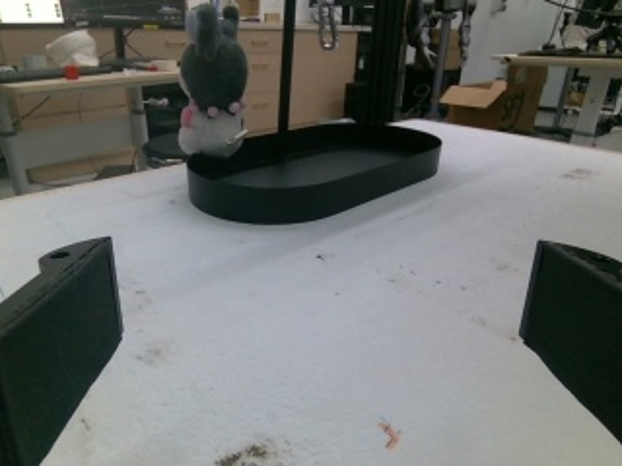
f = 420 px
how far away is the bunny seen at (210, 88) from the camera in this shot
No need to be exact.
343 mm

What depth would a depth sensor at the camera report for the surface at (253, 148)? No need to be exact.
447 mm

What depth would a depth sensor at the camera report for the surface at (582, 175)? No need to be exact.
475 mm

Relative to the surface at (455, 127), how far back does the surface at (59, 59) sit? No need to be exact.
836 mm

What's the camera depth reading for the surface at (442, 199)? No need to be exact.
393 mm

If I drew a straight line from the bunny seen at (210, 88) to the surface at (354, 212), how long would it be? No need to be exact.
157 mm

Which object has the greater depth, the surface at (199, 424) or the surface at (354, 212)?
the surface at (354, 212)

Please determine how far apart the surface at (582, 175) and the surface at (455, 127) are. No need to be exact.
250 mm

